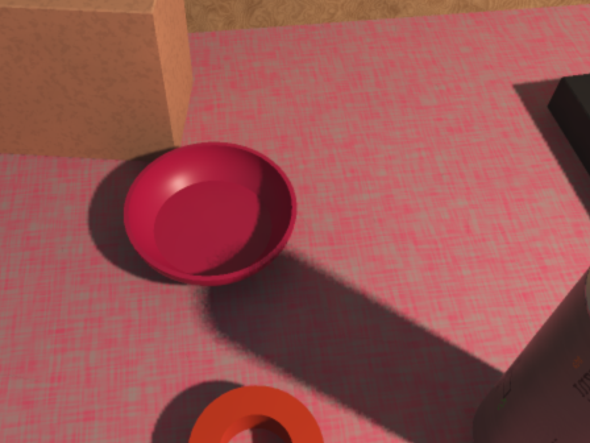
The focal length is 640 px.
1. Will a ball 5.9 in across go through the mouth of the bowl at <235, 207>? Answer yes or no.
No
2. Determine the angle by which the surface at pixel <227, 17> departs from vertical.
0°
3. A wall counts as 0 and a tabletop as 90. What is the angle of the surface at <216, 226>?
90°
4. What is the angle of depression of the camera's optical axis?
54°
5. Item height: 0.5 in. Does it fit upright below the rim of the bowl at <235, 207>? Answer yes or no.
Yes
